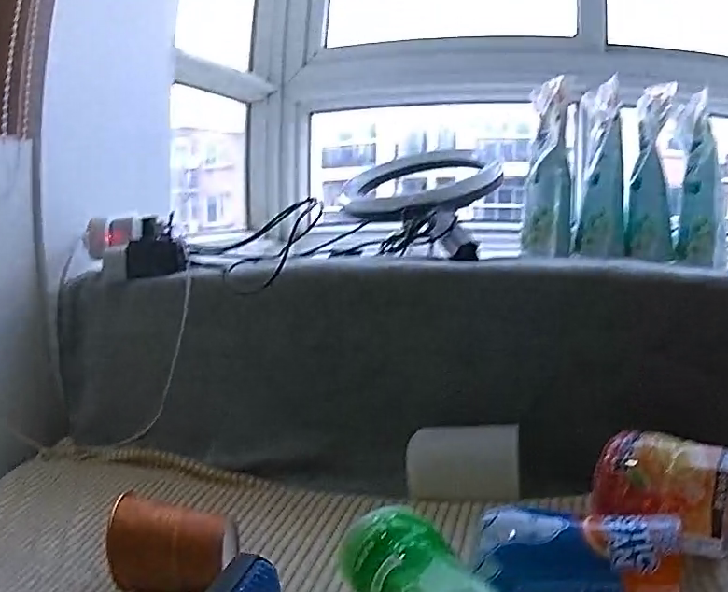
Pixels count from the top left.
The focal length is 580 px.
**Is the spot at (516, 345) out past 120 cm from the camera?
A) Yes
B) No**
B

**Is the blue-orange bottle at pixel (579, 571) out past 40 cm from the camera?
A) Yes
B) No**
B

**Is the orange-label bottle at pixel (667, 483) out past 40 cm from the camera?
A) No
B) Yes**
A

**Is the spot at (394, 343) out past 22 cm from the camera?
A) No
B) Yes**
B

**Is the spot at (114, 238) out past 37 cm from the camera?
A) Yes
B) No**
A

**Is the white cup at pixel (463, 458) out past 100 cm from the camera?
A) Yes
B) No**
B

